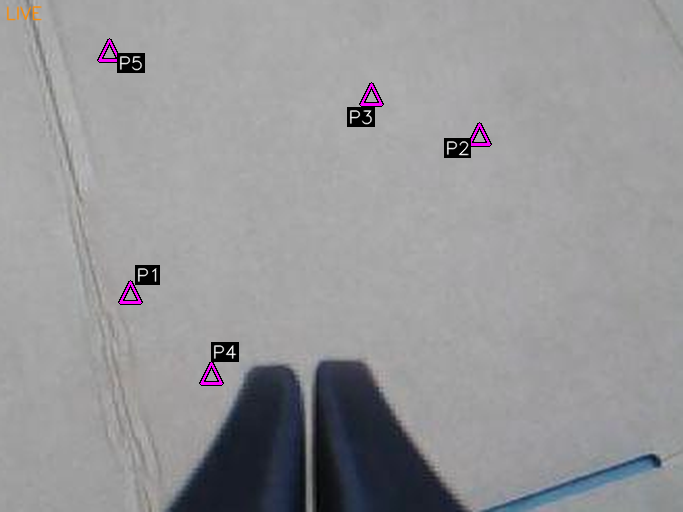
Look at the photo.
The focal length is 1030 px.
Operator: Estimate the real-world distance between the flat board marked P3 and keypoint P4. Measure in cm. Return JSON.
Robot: {"result_cm": 10.0}
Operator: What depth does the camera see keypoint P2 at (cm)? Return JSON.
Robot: {"result_cm": 30.7}
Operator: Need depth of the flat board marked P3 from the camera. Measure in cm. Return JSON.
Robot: {"result_cm": 31.0}
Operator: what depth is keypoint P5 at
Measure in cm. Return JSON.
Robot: {"result_cm": 30.7}
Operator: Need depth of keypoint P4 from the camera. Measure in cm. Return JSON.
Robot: {"result_cm": 26.7}
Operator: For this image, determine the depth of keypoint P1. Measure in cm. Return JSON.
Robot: {"result_cm": 27.4}
